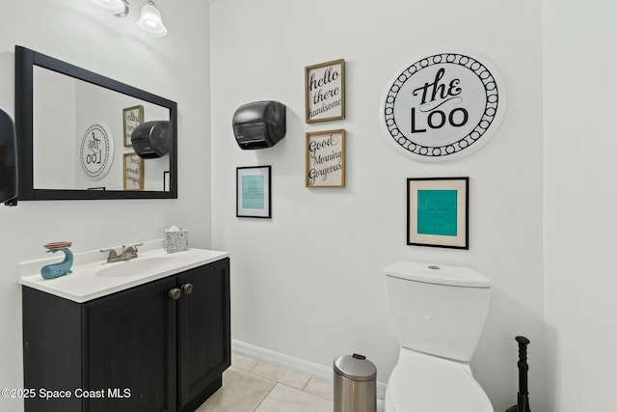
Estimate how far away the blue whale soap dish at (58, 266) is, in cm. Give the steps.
Endpoints: (56, 241), (56, 278)
Physical size ≈ 16.4 cm
Size in the image = 278 - 241 = 37 px
Focal length ≈ 270 px
Depth = focal length × physical size / size in the image = 270 × 16.4 / 37 = 119.7 cm
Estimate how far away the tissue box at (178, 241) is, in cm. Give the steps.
Endpoints: (174, 227), (174, 252)
Physical size ≈ 16.3 cm
Size in the image = 252 - 227 = 25 px
Depth = focal length × physical size / size in the image = 270 × 16.3 / 25 = 176.0 cm
